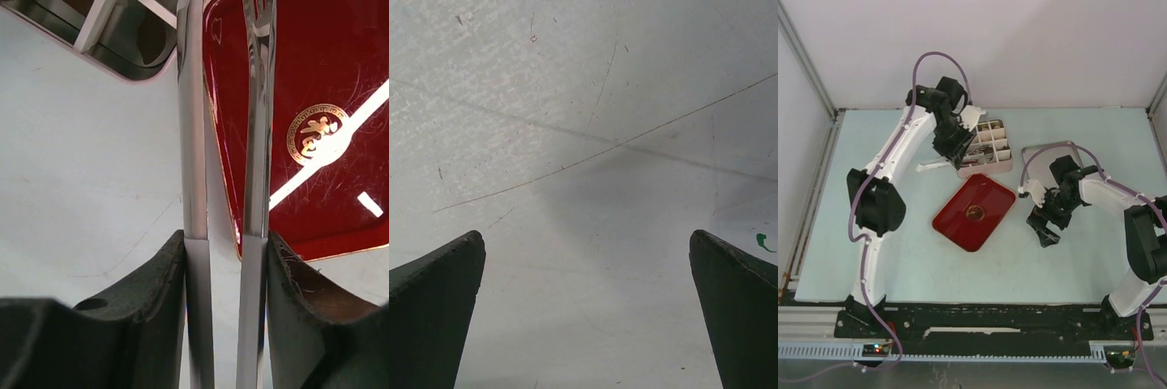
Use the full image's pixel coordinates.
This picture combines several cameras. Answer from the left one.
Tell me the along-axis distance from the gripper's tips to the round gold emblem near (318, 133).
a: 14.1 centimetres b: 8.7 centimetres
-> a
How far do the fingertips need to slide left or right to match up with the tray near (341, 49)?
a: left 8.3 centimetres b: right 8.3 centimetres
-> b
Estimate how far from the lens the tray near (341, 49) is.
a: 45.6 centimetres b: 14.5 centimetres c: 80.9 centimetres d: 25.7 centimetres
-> d
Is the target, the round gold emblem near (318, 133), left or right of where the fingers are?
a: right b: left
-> a
